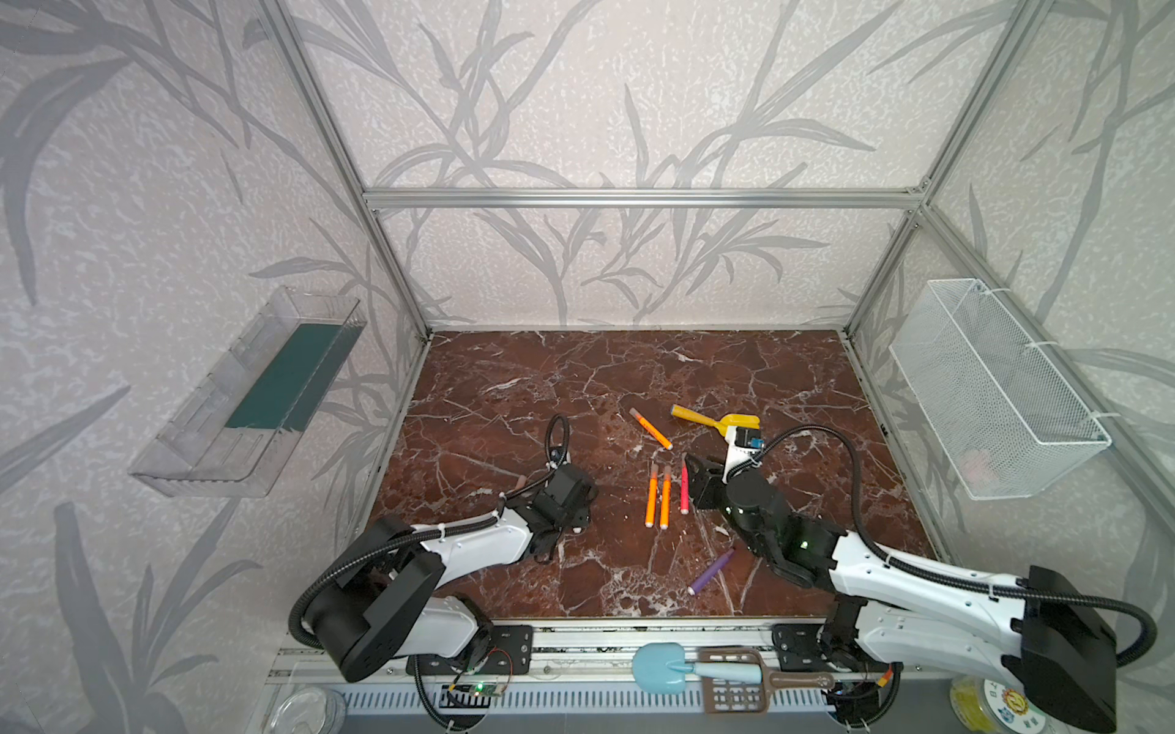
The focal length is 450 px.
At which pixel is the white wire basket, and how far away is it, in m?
(1004, 417), 0.646 m
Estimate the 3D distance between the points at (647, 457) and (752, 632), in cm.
37.6
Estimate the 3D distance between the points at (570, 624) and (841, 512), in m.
0.571
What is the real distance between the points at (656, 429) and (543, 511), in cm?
39.2
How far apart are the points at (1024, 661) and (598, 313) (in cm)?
102.6
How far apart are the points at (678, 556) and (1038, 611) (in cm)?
51.2
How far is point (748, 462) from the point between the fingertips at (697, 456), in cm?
14.0
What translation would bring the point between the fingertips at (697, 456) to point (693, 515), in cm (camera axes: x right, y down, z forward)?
0.9, 13.8, 10.3
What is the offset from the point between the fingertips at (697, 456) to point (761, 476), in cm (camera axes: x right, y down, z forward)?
5.2, -1.2, -19.5
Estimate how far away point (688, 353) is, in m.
1.187
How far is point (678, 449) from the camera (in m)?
1.004
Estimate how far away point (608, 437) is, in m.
1.023
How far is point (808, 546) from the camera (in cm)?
58.4
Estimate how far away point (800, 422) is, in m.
1.061
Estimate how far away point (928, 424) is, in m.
0.814
